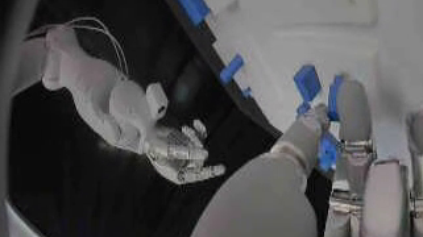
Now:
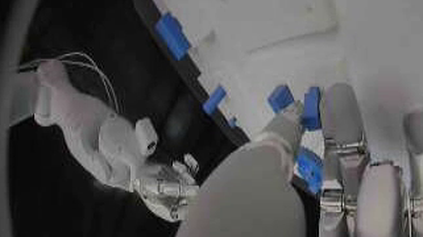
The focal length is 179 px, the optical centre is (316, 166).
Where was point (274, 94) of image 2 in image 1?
[299, 73]
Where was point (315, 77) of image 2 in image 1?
[346, 64]
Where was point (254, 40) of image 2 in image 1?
[285, 17]
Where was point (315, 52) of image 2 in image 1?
[349, 40]
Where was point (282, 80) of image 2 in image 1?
[309, 61]
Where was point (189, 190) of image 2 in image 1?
[197, 154]
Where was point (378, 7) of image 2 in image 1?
[420, 14]
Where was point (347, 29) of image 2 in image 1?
[385, 27]
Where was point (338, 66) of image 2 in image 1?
[370, 59]
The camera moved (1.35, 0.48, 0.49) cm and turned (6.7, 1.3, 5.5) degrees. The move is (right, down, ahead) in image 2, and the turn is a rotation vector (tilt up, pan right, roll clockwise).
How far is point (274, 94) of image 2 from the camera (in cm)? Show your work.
In image 1: (299, 73)
Lens distortion: too large to triangulate
Depth by eye ≈ 13.7 cm
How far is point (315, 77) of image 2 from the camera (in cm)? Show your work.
In image 1: (346, 64)
Lens distortion: too large to triangulate
Depth by eye ≈ 11.8 cm
